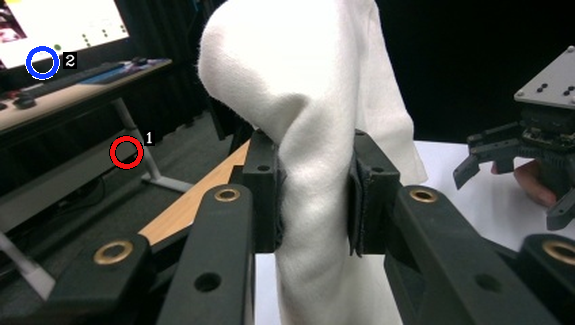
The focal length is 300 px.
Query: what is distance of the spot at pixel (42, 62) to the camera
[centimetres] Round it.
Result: 137 centimetres
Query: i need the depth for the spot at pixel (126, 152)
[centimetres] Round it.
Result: 174 centimetres
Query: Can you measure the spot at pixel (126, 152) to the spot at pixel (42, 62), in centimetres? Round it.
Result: 58 centimetres
